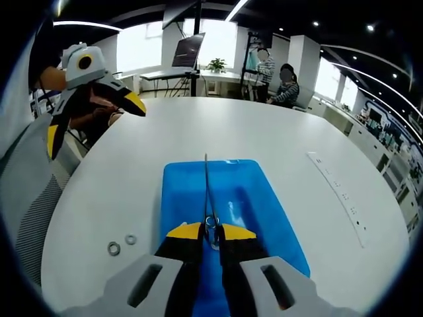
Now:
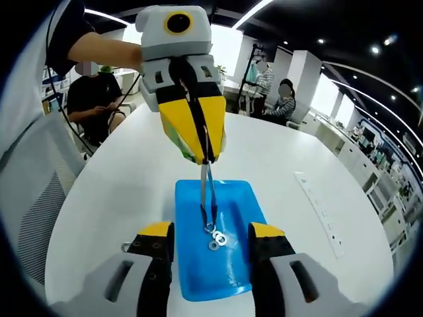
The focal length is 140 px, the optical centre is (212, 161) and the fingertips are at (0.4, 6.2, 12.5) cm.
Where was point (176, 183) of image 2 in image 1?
[165, 167]
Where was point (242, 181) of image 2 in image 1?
[250, 161]
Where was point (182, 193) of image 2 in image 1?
[175, 179]
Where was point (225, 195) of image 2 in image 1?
[232, 177]
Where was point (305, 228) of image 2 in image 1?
[326, 213]
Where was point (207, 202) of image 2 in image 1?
[212, 187]
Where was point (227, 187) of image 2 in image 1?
[234, 168]
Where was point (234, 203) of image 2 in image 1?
[242, 186]
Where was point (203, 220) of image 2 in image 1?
[204, 210]
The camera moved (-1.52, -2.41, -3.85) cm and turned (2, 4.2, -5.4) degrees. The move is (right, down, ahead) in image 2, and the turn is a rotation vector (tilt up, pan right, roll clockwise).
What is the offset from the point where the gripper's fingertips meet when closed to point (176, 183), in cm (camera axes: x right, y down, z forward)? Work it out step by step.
Same point in image 1: (165, 167)
Lens distortion: small
With the camera's turn undone = (165, 167) rotated by (-2, -4.2, 5.4) degrees = (153, 167)
Parallax in x = 153 - 176 = -23 px
Pixels from centre = 153 - 212 = -59 px
Depth = (focal length × move right - pixels from centre × move ahead) / parallax = (140 × (-1.52) - (-59) × (-3.85)) / (-23) = (-212.8 - 227.15) / (-23) = -439.95 / (-23) = 19.1 cm
Right of the camera ≈ -5.0 cm
Down from the camera ≈ 3.2 cm
Offset = (right, down, depth) - fingertips = (-5.0, 3.2, 19.1) - (0.4, 6.2, 12.5) = (-5.4, -3.0, 6.6) cm
Between the fingers? no
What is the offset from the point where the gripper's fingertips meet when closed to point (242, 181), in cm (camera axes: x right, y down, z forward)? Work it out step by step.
Same point in image 1: (250, 161)
Lens distortion: too large to triangulate
Depth ≈ 23.0 cm
Right of the camera ≈ 5.1 cm
Down from the camera ≈ 3.5 cm
Offset = (right, down, depth) - fingertips = (5.1, 3.5, 23.0) - (0.4, 6.2, 12.5) = (4.7, -2.7, 10.5) cm
Between the fingers? no
